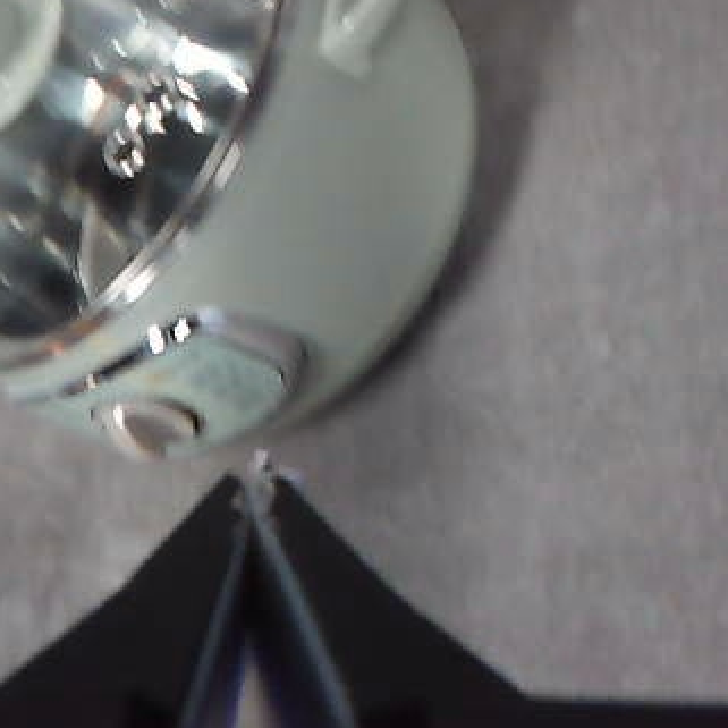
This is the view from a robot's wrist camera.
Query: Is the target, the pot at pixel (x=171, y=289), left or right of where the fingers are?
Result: left
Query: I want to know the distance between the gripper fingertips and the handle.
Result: 24.4 centimetres
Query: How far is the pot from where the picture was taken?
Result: 34.2 centimetres
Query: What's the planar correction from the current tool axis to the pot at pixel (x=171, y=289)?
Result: left by 3.1 centimetres, down by 4.9 centimetres
